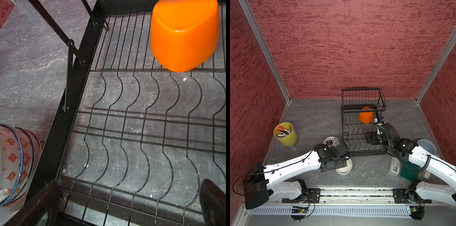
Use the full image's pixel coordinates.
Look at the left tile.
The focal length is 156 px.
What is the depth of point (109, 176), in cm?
26.9
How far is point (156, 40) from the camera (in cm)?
26.7
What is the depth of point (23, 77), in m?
0.433
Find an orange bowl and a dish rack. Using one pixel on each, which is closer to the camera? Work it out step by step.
Orange bowl: pixel (184, 29), depth ≈ 21.9 cm
Dish rack: pixel (74, 91), depth ≈ 29.6 cm
Depths: 21.9 < 29.6
Closer to the camera: orange bowl
